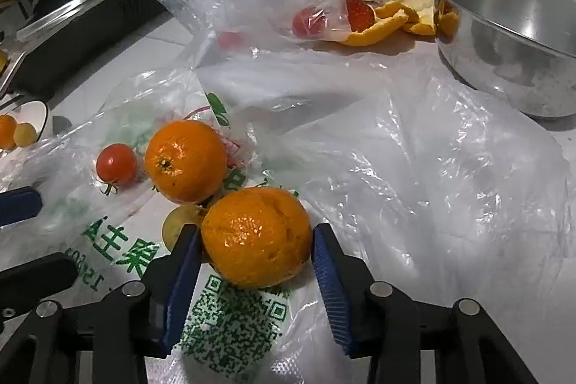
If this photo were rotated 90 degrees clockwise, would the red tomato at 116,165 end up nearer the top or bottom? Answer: Top
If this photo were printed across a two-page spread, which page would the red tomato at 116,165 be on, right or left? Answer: Left
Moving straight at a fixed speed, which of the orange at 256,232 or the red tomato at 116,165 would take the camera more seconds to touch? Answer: The red tomato
